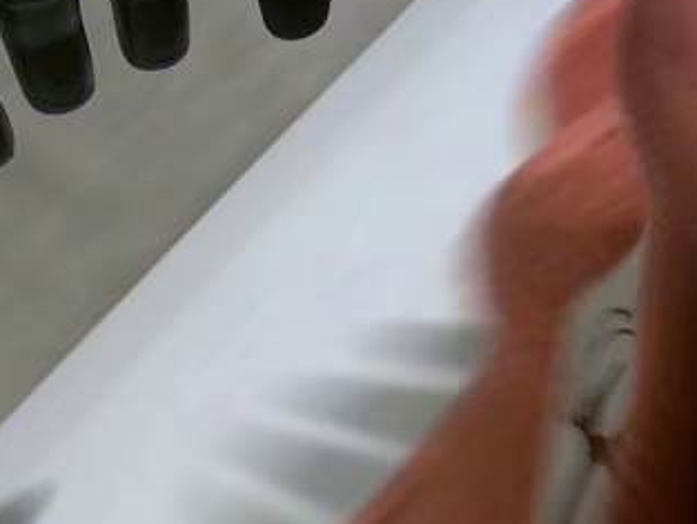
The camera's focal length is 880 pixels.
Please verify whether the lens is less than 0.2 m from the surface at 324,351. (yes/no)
no
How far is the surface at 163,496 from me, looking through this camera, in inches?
Somewhere near 10.8 in.
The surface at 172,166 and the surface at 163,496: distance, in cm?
Close to 38.2 cm.
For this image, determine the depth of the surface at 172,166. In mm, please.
Estimated at 624 mm.
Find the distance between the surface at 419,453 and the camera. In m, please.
0.198 m or so.
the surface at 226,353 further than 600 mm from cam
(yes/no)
no
